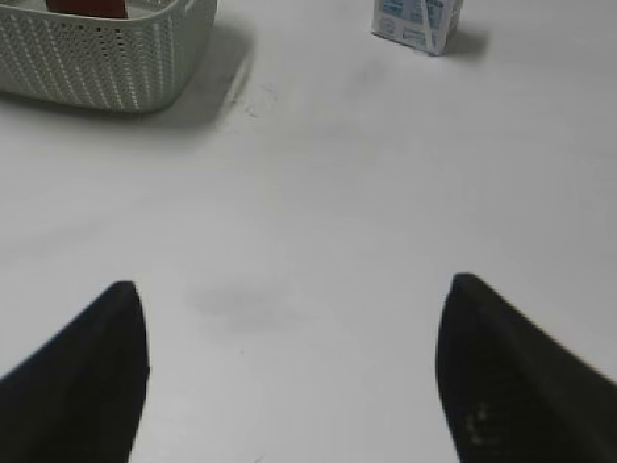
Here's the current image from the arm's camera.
Can you see the basket? Write 1 for yes and 0 for no. -> 1
The spot at pixel (x=433, y=261) — depth? No need to be exact. -> 39 centimetres.
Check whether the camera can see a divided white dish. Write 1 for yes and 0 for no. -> 0
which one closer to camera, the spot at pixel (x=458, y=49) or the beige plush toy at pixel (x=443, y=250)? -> This image doesn't seem to have a beige plush toy in it.
